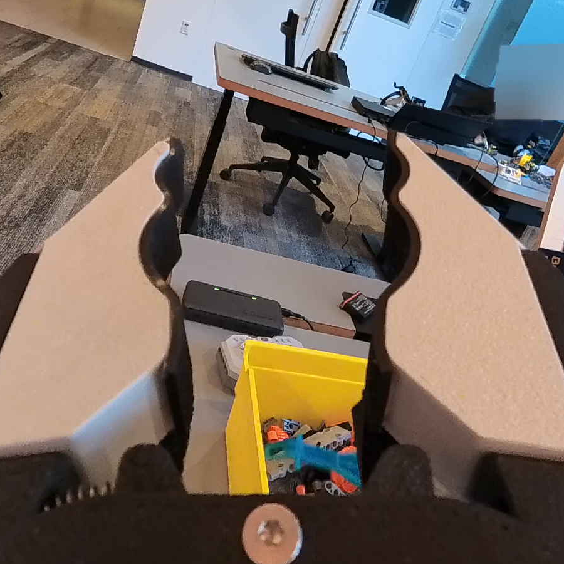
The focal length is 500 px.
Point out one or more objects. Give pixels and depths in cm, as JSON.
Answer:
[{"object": "bin", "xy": [297, 384], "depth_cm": 51.0}]

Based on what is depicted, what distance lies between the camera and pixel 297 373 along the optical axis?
50.5 cm

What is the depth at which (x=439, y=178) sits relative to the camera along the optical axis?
109 millimetres

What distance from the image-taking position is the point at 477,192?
2.182 m

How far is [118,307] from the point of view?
3.27 inches

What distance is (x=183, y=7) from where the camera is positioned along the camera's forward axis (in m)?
4.106

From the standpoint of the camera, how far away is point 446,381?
73mm

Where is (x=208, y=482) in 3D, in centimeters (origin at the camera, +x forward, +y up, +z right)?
(47.5, -16.3, -6.2)

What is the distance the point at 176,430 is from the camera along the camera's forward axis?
8.3 cm

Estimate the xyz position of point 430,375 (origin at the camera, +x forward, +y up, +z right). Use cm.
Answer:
(7.3, -1.2, 2.1)

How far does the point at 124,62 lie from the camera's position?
424.9 cm
